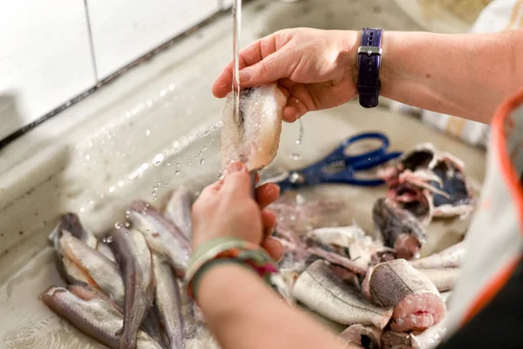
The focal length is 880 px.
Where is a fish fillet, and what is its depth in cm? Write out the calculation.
Location: (336, 297)
Edges: (298, 277), (386, 324)
Size in pixels = √((386 - 298)² + (324 - 277)²) = 100 px
Actual size ≈ 10.2 cm
Depth = focal length × actual size / size in pixels = 880 × 10.2 / 100 = 89.8 cm
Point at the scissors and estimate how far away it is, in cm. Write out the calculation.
Location: (341, 165)
Edges: (271, 181), (402, 153)
Size in pixels = √((402 - 271)² + (181 - 153)²) = 134 px
Actual size ≈ 16.9 cm
Depth = focal length × actual size / size in pixels = 880 × 16.9 / 134 = 111.0 cm
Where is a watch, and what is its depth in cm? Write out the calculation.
Location: (369, 67)
Edges: (367, 107), (371, 28)
Size in pixels = √((371 - 367)² + (107 - 28)²) = 79 px
Actual size ≈ 7.8 cm
Depth = focal length × actual size / size in pixels = 880 × 7.8 / 79 = 86.9 cm
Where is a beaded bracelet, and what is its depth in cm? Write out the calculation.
Location: (227, 255)
Edges: (187, 266), (268, 254)
Size in pixels = √((268 - 187)² + (266 - 254)²) = 82 px
Actual size ≈ 6.2 cm
Depth = focal length × actual size / size in pixels = 880 × 6.2 / 82 = 66.5 cm
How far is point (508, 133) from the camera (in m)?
0.550
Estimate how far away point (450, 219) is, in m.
1.062
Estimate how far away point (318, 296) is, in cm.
90.5
